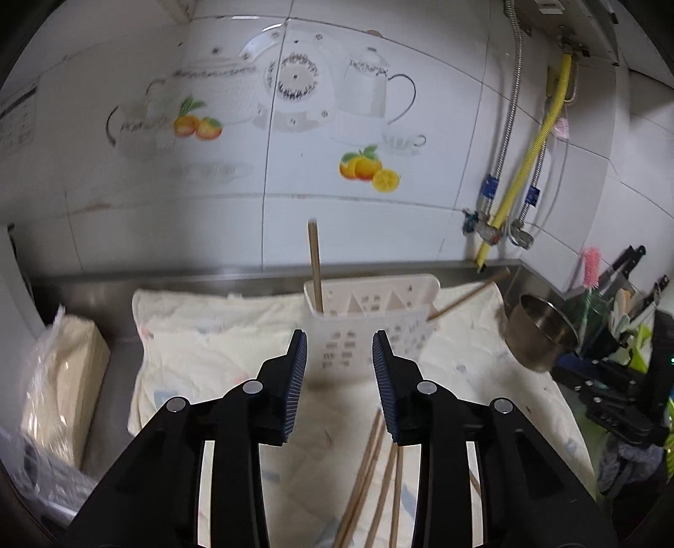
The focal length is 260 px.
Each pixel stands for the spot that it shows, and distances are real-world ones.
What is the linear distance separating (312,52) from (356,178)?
0.192m

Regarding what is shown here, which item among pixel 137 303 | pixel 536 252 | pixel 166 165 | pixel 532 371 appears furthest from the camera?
pixel 536 252

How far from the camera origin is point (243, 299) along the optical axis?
0.350 metres

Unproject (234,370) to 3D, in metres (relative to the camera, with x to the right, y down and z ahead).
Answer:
(-0.152, 0.142, 0.334)

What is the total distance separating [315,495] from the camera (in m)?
0.208

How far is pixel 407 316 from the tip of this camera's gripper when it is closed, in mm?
191

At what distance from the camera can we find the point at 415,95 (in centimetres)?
30.4

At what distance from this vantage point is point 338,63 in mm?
253

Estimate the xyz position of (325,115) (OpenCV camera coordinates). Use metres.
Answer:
(-0.018, -0.202, 0.291)

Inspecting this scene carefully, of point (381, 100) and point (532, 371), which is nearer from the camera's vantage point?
point (381, 100)

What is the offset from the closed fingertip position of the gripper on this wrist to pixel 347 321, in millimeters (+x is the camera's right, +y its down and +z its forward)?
(9, 17, 144)

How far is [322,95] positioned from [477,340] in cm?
51.5

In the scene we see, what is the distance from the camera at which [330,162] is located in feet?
1.082

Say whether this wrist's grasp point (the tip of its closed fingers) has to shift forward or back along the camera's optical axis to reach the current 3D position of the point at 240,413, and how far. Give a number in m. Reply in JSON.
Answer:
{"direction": "back", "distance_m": 0.067}

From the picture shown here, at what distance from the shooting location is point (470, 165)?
39.6 centimetres

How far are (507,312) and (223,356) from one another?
2.150 feet

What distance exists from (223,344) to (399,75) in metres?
0.474

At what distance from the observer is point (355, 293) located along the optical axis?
0.340 meters

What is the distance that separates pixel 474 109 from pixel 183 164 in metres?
0.459

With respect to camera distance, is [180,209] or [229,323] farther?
[229,323]

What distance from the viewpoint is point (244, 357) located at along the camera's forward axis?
0.357 m

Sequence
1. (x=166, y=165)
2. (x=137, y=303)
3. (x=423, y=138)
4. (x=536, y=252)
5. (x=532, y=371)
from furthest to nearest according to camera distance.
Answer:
1. (x=536, y=252)
2. (x=532, y=371)
3. (x=423, y=138)
4. (x=137, y=303)
5. (x=166, y=165)

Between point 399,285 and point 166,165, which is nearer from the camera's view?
point 166,165

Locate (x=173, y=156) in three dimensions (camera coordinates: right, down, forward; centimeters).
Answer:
(-21.0, -14.7, 25.6)

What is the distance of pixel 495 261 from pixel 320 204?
17.84 inches

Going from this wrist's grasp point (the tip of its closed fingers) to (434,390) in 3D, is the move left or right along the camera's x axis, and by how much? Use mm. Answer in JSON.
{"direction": "right", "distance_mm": 31}

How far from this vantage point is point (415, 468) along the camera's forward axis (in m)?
0.246
